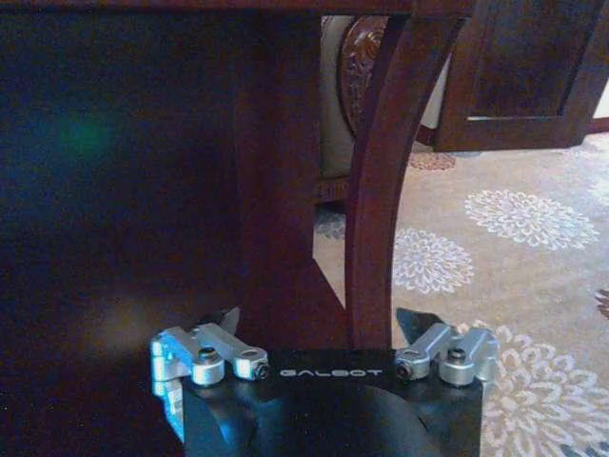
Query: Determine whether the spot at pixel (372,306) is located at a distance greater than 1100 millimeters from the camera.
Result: no
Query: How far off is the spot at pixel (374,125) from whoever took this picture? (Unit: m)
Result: ~0.428 meters
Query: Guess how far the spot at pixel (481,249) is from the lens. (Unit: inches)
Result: ~46.6 inches
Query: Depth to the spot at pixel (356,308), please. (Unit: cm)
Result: ~57.5 centimeters
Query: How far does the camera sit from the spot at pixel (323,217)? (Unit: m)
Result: ~1.358 meters
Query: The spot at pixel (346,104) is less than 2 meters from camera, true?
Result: yes
